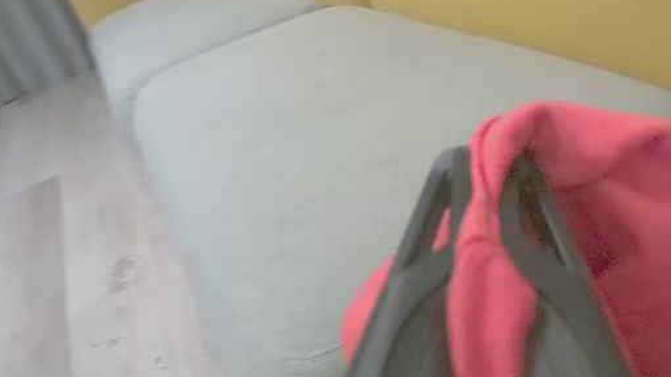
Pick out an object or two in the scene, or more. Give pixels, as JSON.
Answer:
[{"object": "red cloth", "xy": [640, 232]}]

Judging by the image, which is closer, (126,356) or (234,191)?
(234,191)

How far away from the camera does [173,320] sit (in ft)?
4.226

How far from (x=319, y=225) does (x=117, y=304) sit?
0.856m

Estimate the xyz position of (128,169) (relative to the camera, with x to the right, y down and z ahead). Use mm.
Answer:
(-579, -62, 2028)

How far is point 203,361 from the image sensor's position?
1152 millimetres

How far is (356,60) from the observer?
3.471 ft

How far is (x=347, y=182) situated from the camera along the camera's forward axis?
72.8cm

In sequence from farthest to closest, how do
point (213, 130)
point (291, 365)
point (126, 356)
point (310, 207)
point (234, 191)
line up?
point (126, 356) → point (213, 130) → point (234, 191) → point (310, 207) → point (291, 365)

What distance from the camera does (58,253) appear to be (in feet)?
5.644

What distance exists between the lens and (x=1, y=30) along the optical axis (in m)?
3.261

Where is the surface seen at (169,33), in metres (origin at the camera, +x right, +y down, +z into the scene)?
(-0.430, -0.415, 1.799)

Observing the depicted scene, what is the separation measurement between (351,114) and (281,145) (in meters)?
0.098

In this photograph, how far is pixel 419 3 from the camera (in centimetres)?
133.2

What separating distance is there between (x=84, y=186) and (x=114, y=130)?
1.347 ft

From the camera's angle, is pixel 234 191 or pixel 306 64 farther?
pixel 306 64

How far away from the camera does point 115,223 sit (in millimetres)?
1742

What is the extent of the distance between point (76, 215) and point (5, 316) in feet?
1.262
